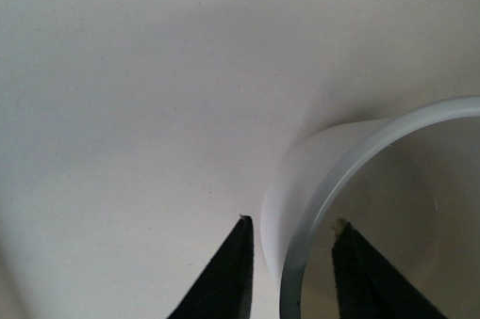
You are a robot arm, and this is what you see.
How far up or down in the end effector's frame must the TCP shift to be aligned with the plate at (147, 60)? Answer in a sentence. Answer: The up/down offset of the plate at (147, 60) from the tool axis, in gripper coordinates, is 2.1 centimeters up.
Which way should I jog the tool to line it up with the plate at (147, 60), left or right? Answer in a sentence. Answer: To center on the plate at (147, 60), the arm must translate left.
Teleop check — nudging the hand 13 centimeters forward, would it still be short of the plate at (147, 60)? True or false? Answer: False.
